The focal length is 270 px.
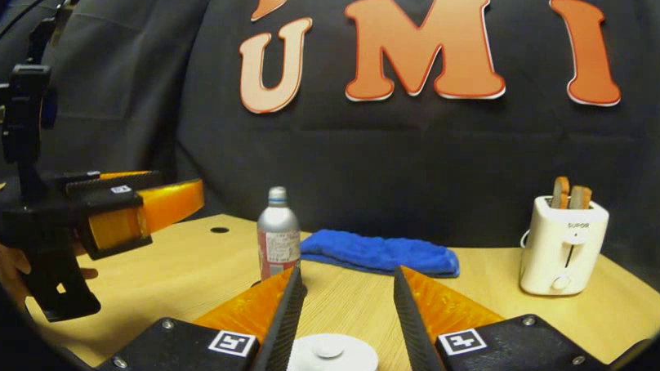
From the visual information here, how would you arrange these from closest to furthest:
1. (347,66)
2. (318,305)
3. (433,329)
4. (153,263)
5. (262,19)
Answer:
(433,329)
(318,305)
(153,263)
(347,66)
(262,19)

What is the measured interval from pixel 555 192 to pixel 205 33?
1392mm

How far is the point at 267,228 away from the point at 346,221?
34.3 cm

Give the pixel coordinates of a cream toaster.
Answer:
(562, 246)

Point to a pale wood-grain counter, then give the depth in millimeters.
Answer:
[522,310], 259 millimeters

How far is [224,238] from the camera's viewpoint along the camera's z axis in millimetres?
649

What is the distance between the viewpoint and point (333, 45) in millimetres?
596

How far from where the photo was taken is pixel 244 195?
0.812 metres

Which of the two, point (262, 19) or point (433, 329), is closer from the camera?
point (433, 329)

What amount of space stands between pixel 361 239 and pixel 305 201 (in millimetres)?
211

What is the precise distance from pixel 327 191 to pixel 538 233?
0.500 metres

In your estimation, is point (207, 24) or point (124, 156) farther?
point (207, 24)

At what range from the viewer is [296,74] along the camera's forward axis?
66.4 centimetres

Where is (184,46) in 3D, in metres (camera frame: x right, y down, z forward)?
(-0.684, -0.687, 0.883)

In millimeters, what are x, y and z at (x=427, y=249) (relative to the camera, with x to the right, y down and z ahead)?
(202, 158, 507)

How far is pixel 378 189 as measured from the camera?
60.3 cm

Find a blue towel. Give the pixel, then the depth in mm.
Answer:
(379, 252), 514 mm

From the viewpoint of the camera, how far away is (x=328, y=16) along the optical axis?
0.589 m

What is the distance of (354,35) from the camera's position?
56.0 cm

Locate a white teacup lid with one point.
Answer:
[332, 364]

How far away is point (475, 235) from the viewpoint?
514mm
